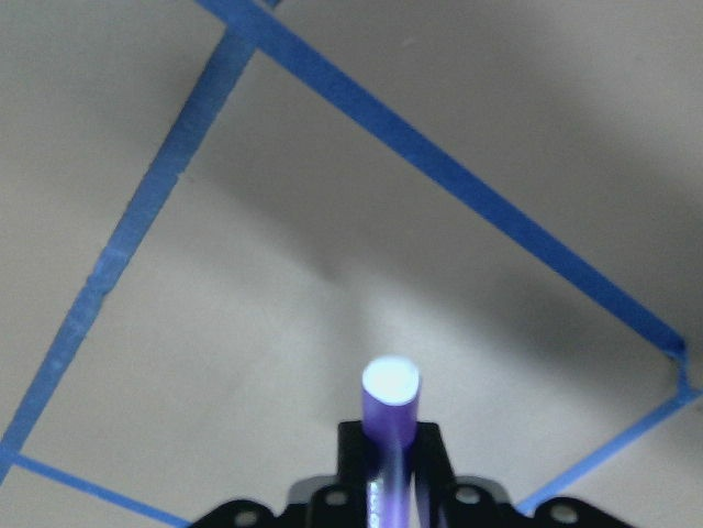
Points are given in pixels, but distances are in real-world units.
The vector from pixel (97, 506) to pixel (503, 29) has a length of 0.30 m.
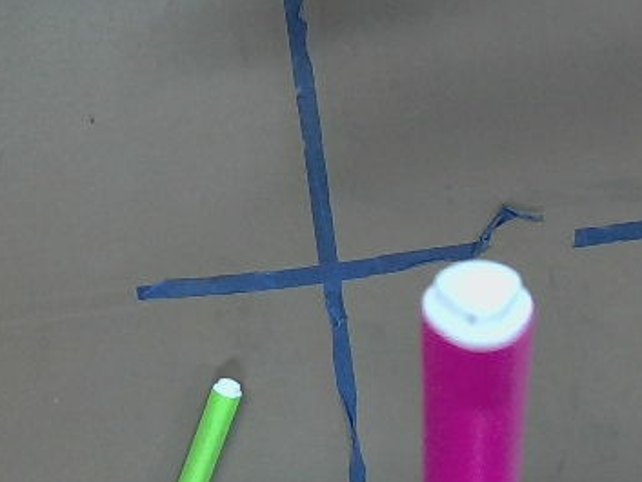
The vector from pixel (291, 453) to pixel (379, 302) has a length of 0.10 m.
